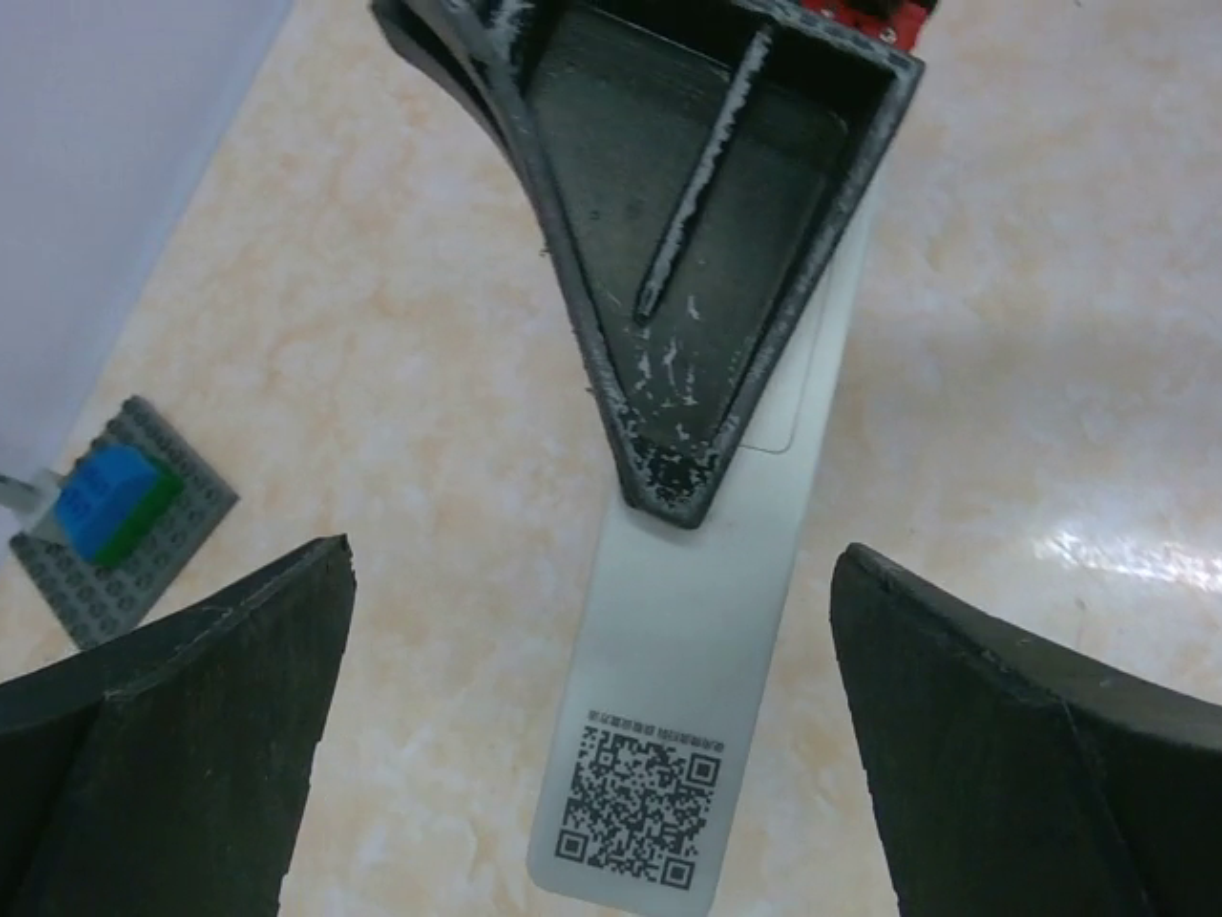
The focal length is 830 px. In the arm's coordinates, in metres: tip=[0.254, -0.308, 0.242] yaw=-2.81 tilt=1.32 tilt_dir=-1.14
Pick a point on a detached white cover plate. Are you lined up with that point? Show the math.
Detached white cover plate: at (690, 587)
Spot straight below the gripper: (582, 565)
Gap right in the picture ≈ 0.019 m
Gap up in the picture ≈ -0.004 m
Picture right, in the arm's axes = (cos(yaw), sin(yaw)) = (cos(-2.81), sin(-2.81)) = (-0.946, -0.326)
Picture up, in the arm's axes = (-sin(yaw), cos(yaw)) = (0.326, -0.946)
Move = gap right * picture right + gap up * picture up = 0.019 * (-0.946, -0.326) + (-0.004) * (0.326, -0.946) = (-0.019, -0.002) m
Target = tip + move = (0.254, -0.308) + (-0.019, -0.002) = (0.235, -0.310) m
Distance to move = sqrt((-0.019)^2 + (-0.002)^2) = 0.019 m
Lined up (within 0.02 m)? 0.019 < 0.02, so yes
